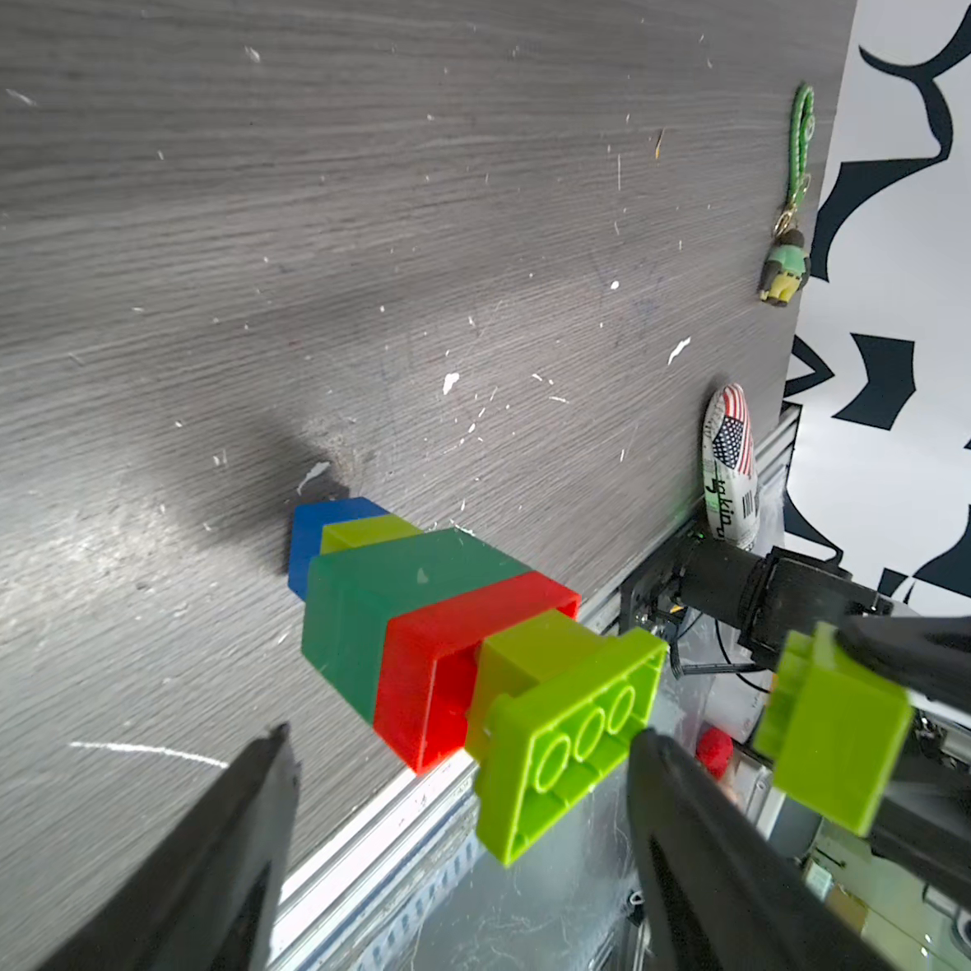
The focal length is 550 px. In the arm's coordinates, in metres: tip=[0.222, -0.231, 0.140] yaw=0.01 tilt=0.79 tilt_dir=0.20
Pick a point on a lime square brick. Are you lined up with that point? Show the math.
Lime square brick: pixel (837, 744)
Where the gripper would land, going straight down: (179, 530)
Error right in the picture ≈ 0.075 m
Error up in the picture ≈ -0.016 m
Picture right, in the arm's axes = (cos(yaw), sin(yaw)) = (cos(0.01), sin(0.01)) = (1.000, 0.010)
Picture up, in the arm's axes = (-sin(yaw), cos(yaw)) = (-0.010, 1.000)
Move = error right · picture right + error up · picture up = 0.075 · (1.000, 0.010) + (-0.016) · (-0.010, 1.000) = (0.075, -0.015) m
Target = tip + move = (0.222, -0.231) + (0.075, -0.015) = (0.297, -0.246) m
Distance to move = √(0.075² + (-0.015)²) = 0.076 m
Lined up (within 0.02 m)? 0.076 ≥ 0.02, so no
